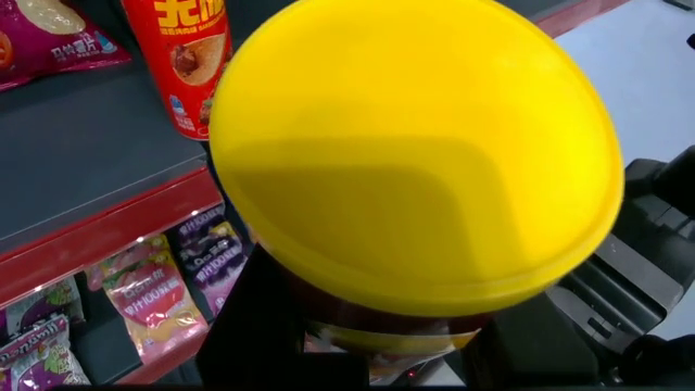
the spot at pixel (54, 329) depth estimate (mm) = 560
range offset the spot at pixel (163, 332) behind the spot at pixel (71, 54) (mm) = 266
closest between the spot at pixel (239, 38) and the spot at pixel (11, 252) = spot at pixel (11, 252)
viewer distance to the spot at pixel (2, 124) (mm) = 305
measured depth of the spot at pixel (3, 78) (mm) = 314
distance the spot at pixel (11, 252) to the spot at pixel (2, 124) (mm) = 137
